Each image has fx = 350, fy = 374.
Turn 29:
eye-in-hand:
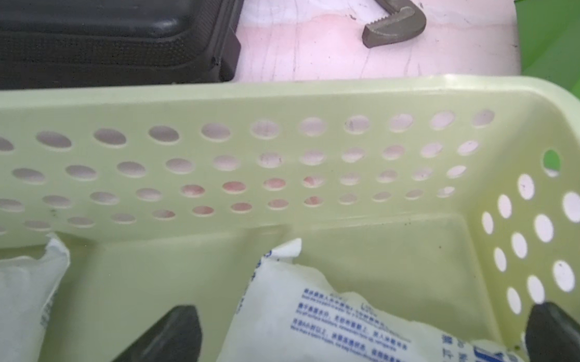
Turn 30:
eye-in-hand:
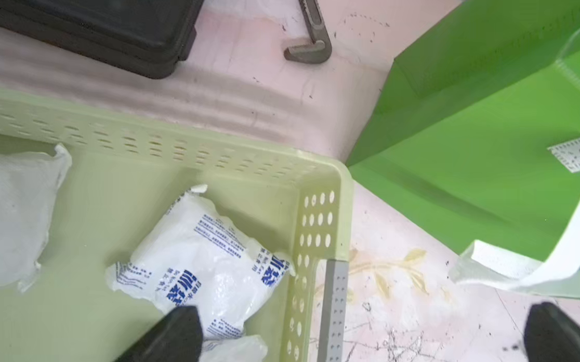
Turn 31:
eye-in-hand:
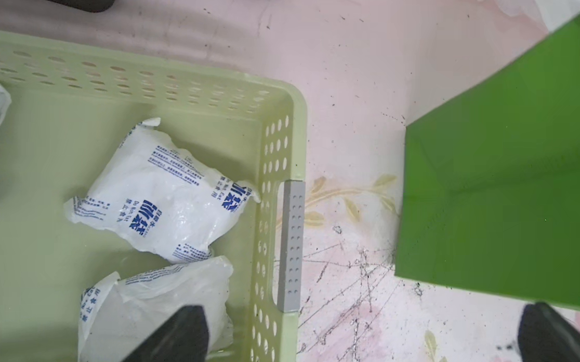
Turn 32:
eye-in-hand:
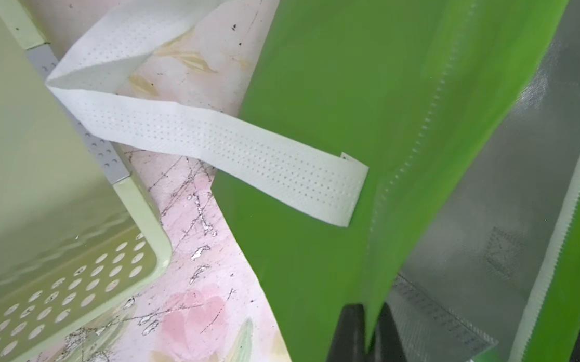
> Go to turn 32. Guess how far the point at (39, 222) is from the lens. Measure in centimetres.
Approx. 31cm.
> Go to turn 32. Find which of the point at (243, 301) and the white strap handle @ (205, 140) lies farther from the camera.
The point at (243, 301).
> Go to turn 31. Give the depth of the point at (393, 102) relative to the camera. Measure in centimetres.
Approx. 37cm.
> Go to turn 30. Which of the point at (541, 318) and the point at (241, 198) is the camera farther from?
The point at (241, 198).
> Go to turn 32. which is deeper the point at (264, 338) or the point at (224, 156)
The point at (264, 338).
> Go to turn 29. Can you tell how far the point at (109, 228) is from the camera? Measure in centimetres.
Approx. 17cm.
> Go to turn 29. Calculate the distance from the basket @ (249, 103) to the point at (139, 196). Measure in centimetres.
Approx. 6cm.
